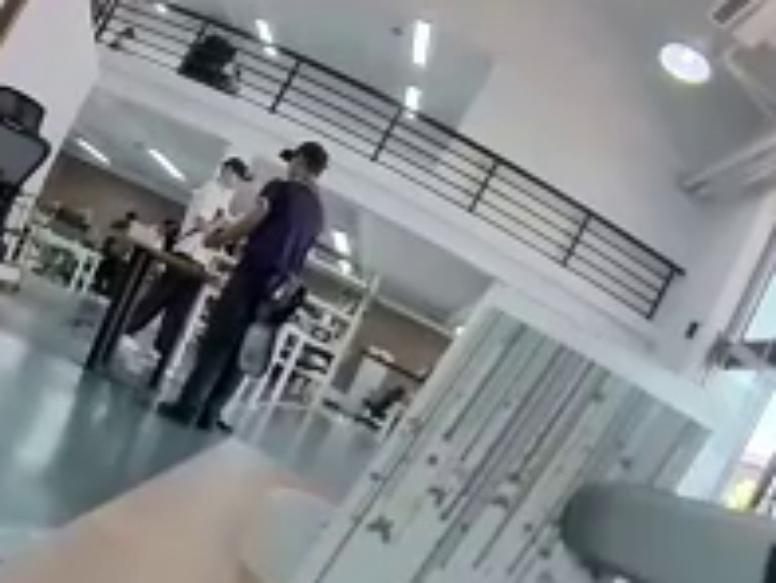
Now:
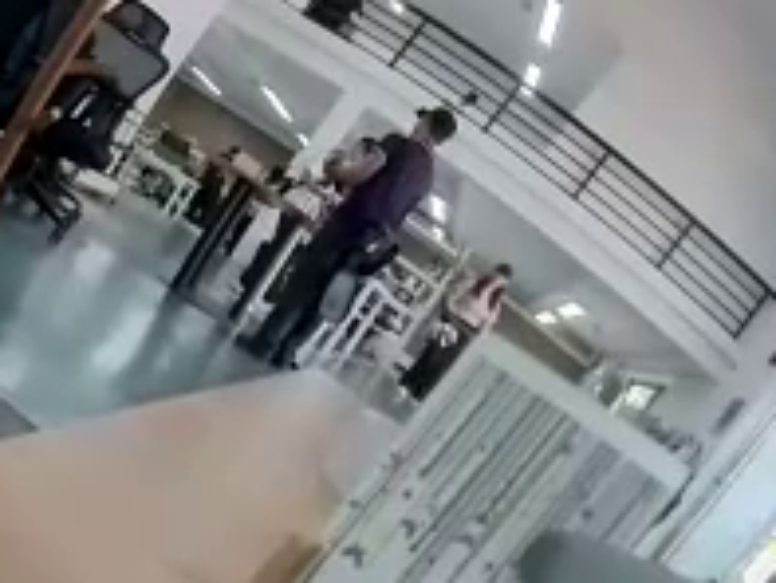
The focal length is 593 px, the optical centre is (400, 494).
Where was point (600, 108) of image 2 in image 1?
[482, 119]
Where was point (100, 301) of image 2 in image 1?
[17, 394]
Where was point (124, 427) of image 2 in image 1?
[28, 567]
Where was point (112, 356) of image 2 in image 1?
[36, 449]
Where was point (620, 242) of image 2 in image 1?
[522, 246]
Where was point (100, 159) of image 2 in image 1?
out of view
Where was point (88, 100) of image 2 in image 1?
out of view
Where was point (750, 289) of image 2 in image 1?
[655, 269]
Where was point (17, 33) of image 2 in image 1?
out of view
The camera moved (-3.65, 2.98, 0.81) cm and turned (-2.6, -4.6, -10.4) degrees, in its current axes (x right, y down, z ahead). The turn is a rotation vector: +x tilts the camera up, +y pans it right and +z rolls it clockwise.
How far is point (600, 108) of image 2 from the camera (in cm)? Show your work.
Same point in image 1: (482, 119)
Lens distortion: too large to triangulate
Depth ≈ 466.5 cm
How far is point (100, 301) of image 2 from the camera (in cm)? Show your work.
Same point in image 1: (17, 394)
Lens distortion: too large to triangulate
Depth ≈ 203.4 cm
